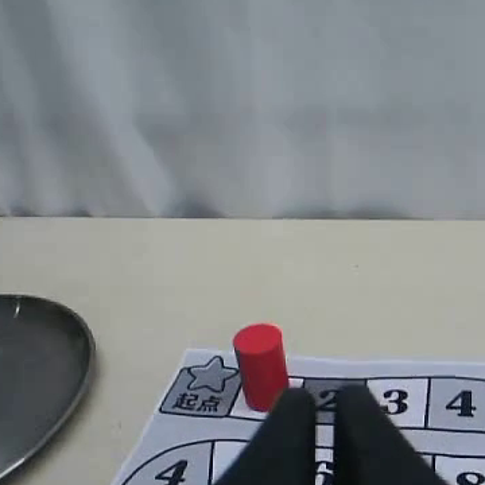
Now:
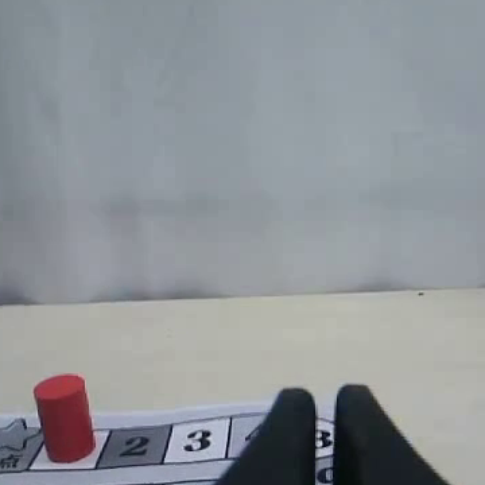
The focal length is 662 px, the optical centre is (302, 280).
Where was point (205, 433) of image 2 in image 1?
[401, 393]
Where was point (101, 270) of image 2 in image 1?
[287, 185]
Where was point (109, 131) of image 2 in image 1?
[301, 35]
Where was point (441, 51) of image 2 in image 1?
out of view
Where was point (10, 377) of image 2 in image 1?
[204, 304]
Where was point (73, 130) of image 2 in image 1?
[262, 34]
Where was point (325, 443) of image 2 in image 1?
out of view
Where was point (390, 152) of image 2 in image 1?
out of view
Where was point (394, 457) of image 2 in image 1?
on the gripper
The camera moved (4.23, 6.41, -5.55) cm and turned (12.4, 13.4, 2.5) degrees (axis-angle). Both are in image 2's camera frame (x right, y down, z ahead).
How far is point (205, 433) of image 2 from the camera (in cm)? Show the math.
Match in image 1: (401, 393)
Lens distortion: small
With the camera's turn undone = (401, 393) rotated by (-12.4, -13.4, -2.5) degrees = (254, 546)
Shift in y = 546 - 433 = 113 px
Pixels from centre = 546 - 280 = 266 px
Depth = (focal length * move down - pixels from centre * move ahead) / shift = (662 * 6.41 - 266 * (-5.55)) / 113 = (4243.42 - (-1476.3)) / 113 = 5719.72 / 113 = 50.6 cm
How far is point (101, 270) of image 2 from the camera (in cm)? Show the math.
Match in image 1: (287, 185)
Lens distortion: small
With the camera's turn undone = (287, 185) rotated by (-12.4, -13.4, -2.5) degrees = (127, 333)
Shift in y = 333 - 270 = 63 px
Pixels from centre = 333 - 280 = 53 px
Depth = (focal length * move down - pixels from centre * move ahead) / shift = (662 * 6.41 - 53 * (-5.55)) / 63 = (4243.42 - (-294.15)) / 63 = 4537.57 / 63 = 72.0 cm
